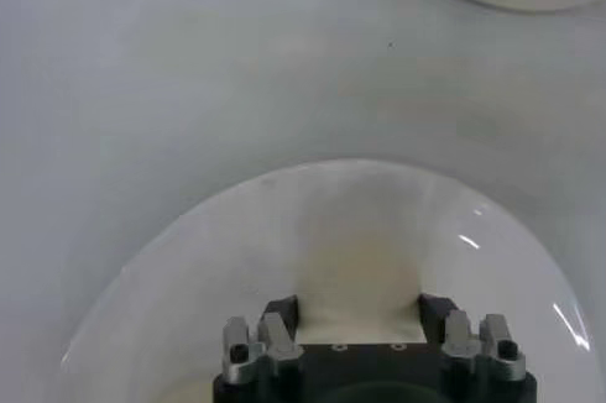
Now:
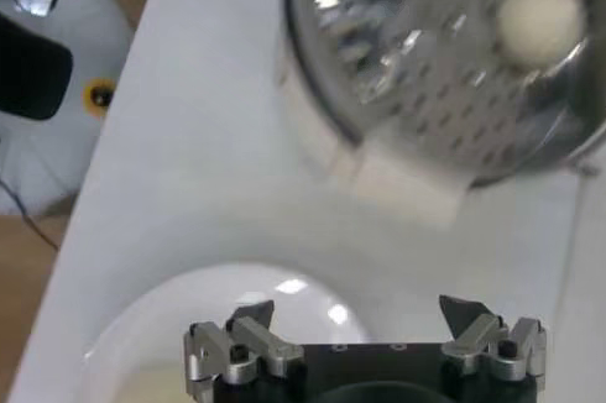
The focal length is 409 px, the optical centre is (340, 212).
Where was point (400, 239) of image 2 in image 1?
[568, 93]
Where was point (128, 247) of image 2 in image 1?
[95, 178]
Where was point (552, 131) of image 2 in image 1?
out of view
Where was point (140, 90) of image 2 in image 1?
out of view
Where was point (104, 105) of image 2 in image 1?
hidden
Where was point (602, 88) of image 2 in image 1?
out of view
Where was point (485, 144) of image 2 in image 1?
out of view
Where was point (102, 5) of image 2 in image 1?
out of view
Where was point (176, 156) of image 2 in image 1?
out of view
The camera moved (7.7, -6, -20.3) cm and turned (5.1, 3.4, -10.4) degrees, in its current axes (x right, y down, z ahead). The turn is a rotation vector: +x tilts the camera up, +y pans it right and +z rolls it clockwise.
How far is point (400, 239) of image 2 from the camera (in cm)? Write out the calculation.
Match in image 1: (568, 93)
Lens distortion: small
Corrected for the turn = (568, 93) rotated by (-5.1, -3.4, 10.4) degrees = (547, 173)
Shift in x = 547 - 400 = 147 px
Pixels from centre = 547 - 340 = 207 px
Depth = (focal length · move right - pixels from centre · move ahead) / shift = (409 · 7.7 - 207 · (-20.3)) / 147 = (3149.3 - (-4202.1)) / 147 = 7351.4 / 147 = 50.0 cm
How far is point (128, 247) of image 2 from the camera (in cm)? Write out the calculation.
Match in image 1: (95, 178)
Lens distortion: small
Corrected for the turn = (95, 178) rotated by (-5.1, -3.4, 10.4) degrees = (70, 167)
Shift in y = 167 - 247 = -80 px
Pixels from centre = 167 - 212 = -45 px
Depth = (focal length · move down - pixels from centre · move ahead) / shift = (409 · (-6) - (-45) · (-20.3)) / (-80) = (-2454 - 913.5) / (-80) = -3367.5 / (-80) = 42.1 cm
